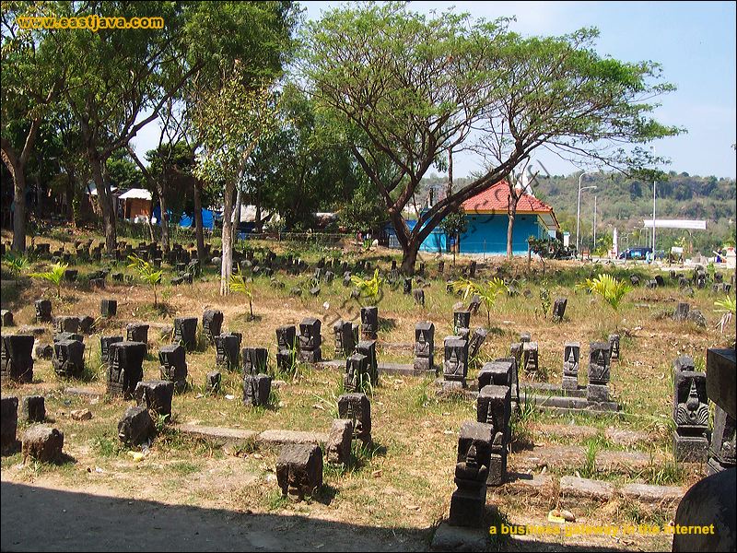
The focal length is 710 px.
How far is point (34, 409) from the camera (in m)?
7.680
